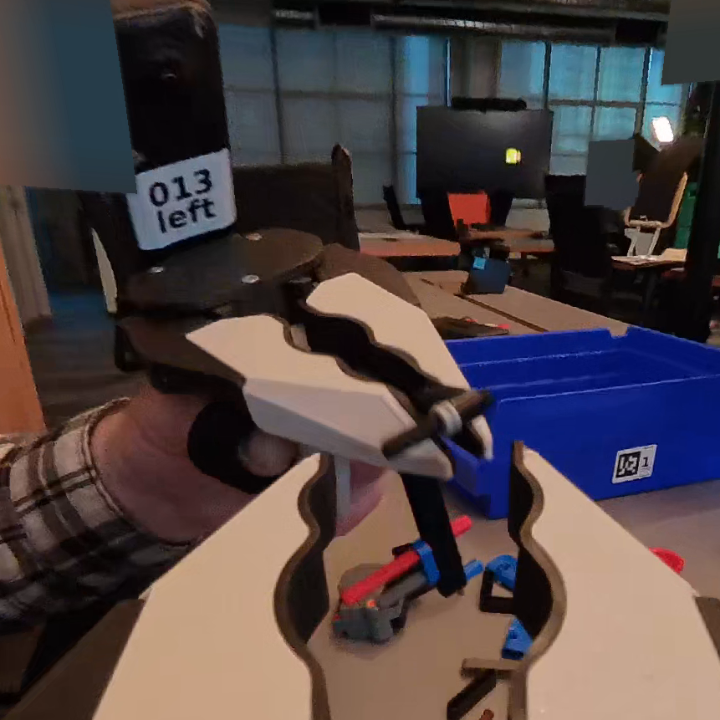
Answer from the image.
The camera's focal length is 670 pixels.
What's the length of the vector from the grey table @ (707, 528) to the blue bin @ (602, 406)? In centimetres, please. 12.7 centimetres.
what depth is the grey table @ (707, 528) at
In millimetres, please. 490 millimetres.
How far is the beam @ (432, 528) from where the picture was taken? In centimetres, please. 18.5 centimetres.
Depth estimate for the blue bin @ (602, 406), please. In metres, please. 0.511 metres.
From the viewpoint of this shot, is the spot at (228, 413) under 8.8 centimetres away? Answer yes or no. No.
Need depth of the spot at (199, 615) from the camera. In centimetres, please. 8.5 centimetres.
